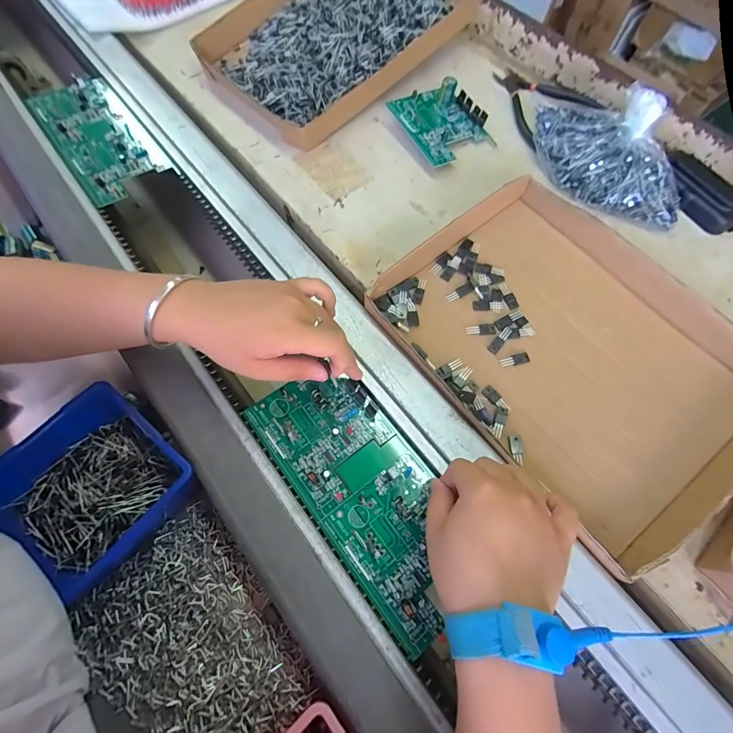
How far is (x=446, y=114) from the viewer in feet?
1.562

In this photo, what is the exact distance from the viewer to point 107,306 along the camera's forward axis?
0.272 meters

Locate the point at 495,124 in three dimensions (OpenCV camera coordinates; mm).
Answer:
(161, -302, 478)

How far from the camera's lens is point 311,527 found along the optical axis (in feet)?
0.925

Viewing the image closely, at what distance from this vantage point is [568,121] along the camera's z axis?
0.426 metres

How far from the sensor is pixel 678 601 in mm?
295

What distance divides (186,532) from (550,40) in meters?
0.702

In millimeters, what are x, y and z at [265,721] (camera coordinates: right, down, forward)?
(-71, 251, 271)

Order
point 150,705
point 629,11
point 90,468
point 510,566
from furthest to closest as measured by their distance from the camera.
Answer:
point 629,11
point 90,468
point 150,705
point 510,566

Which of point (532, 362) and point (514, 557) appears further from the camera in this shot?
point (532, 362)

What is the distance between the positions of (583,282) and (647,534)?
0.756ft

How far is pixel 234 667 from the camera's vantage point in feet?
0.930

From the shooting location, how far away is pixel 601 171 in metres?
0.408

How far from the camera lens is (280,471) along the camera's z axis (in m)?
0.305

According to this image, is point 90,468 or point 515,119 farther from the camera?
point 515,119

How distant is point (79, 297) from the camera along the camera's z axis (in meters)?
0.272

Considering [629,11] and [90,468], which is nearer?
[90,468]

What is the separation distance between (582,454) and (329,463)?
21.5 centimetres

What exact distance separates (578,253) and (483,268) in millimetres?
97

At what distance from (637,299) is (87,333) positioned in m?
0.478

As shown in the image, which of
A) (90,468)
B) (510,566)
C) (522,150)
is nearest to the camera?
(510,566)

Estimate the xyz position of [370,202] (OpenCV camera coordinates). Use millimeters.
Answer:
(5, -187, 438)

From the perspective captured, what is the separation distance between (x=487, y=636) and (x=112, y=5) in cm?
90.8
